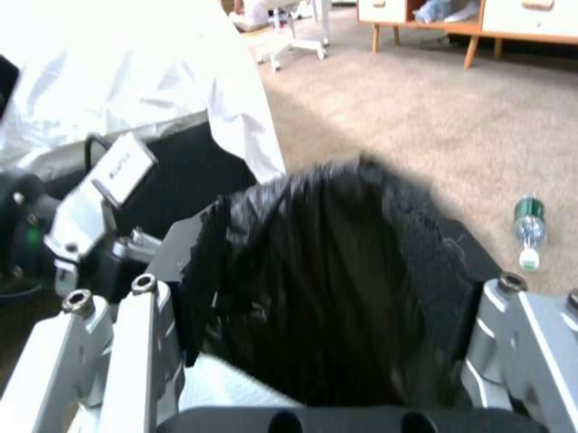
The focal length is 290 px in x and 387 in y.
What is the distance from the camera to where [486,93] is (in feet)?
4.323

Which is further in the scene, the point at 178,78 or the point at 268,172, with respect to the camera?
the point at 268,172

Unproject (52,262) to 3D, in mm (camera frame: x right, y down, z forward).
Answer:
(-165, 23, 205)

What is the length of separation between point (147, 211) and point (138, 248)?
1.512 feet

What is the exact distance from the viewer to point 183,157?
62.9 cm

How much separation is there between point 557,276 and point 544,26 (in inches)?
40.71

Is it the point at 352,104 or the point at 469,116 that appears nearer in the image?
the point at 469,116

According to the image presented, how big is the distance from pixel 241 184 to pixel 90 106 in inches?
12.29

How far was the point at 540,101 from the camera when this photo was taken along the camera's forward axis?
46.10 inches

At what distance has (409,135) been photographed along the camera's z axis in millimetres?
1178

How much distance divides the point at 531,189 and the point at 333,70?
1451mm

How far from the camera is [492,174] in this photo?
90.1cm

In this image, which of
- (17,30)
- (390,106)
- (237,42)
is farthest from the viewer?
(390,106)

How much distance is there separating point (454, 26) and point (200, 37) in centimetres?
152.6

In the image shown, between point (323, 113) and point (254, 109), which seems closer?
point (254, 109)

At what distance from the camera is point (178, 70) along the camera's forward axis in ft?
1.881

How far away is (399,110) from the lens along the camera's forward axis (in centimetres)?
136.3

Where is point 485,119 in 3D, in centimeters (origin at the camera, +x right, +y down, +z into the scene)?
(77.9, -29.4, 115.4)

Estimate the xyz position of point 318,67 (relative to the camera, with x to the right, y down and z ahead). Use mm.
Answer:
(219, -836, 2161)

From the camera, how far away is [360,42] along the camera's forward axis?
2450 mm

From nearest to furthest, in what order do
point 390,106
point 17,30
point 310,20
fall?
1. point 17,30
2. point 390,106
3. point 310,20

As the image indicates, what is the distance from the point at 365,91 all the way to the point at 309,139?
50.1cm

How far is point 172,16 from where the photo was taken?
560mm
